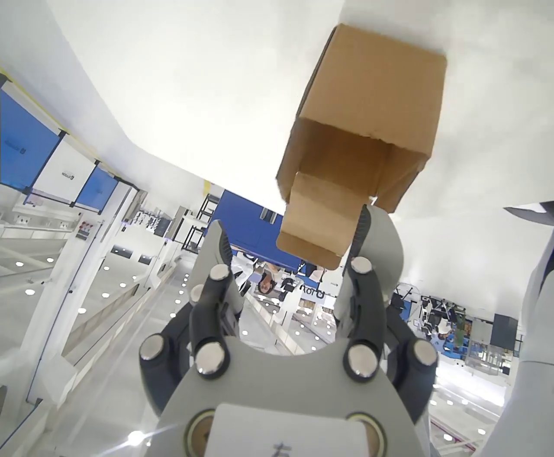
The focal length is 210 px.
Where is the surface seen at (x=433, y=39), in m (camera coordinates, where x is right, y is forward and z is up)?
(0.093, 0.123, 0.112)

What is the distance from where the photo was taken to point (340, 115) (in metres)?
0.122

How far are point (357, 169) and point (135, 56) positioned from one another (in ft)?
0.935

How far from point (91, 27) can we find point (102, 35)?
0.012m

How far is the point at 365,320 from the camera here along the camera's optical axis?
0.069 metres

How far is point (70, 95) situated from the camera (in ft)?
6.099

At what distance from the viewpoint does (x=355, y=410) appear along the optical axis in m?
0.049

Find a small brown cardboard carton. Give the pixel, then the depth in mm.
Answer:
[381,99], 124 mm

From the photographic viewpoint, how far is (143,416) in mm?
3138

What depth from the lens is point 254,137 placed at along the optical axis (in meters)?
0.297

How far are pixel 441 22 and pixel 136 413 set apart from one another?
537.7cm

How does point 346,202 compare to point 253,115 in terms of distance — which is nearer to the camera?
point 346,202

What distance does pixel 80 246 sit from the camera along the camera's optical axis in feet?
12.616

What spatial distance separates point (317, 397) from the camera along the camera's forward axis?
51 mm

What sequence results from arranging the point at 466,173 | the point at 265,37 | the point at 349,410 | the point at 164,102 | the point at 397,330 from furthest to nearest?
the point at 164,102 → the point at 466,173 → the point at 265,37 → the point at 397,330 → the point at 349,410

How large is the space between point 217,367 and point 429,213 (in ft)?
1.179

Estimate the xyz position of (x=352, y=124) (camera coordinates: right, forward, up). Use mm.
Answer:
(39, 121, 55)

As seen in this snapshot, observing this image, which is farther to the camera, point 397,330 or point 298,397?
point 397,330
